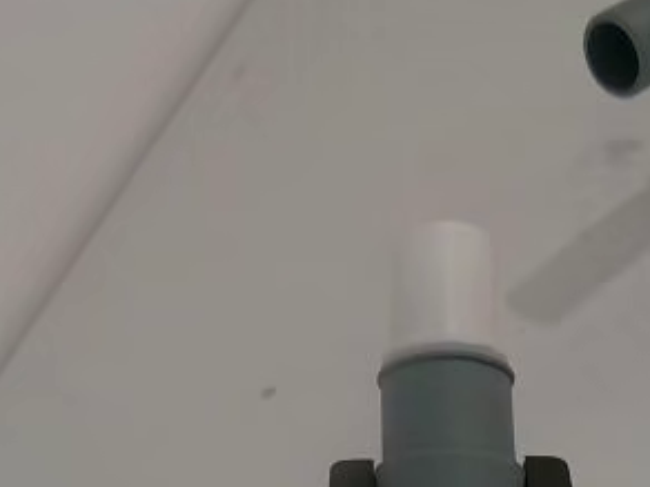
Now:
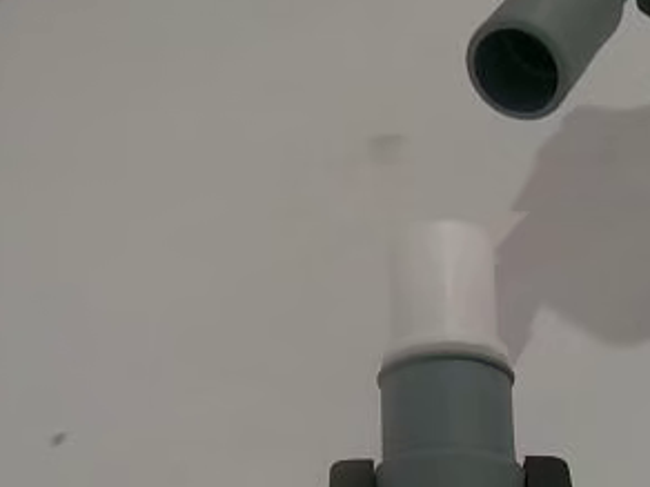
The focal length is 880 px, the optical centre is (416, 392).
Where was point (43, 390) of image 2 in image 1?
[276, 348]
